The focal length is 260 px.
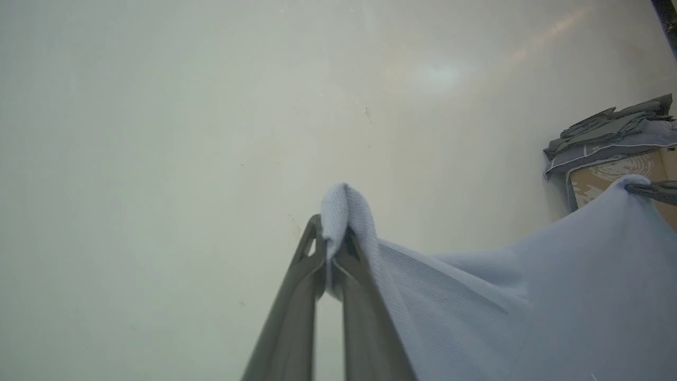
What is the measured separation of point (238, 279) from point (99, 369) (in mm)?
258

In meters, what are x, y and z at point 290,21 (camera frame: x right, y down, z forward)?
(-0.126, -0.443, 0.708)

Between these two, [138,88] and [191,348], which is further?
[138,88]

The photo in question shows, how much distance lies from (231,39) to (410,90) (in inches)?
20.54

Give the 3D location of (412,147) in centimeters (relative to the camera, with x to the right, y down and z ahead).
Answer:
(22.3, -10.6, 77.1)

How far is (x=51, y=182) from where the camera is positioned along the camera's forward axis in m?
0.452

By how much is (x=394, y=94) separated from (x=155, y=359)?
0.833 meters

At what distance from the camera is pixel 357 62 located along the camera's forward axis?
0.761 meters

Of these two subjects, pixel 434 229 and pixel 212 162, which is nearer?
pixel 212 162

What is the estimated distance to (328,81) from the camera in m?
0.713

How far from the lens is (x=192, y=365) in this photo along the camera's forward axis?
45.8 centimetres

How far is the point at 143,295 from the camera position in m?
0.465

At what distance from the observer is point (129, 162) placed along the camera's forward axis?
506mm

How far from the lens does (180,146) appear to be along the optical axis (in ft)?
1.790

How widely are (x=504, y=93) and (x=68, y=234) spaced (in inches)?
50.96

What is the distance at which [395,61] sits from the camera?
0.814 m

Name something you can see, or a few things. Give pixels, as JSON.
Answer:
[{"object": "cardboard box", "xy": [607, 182]}, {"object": "shirt", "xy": [475, 317]}]

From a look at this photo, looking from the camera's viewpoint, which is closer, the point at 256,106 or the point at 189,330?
the point at 189,330
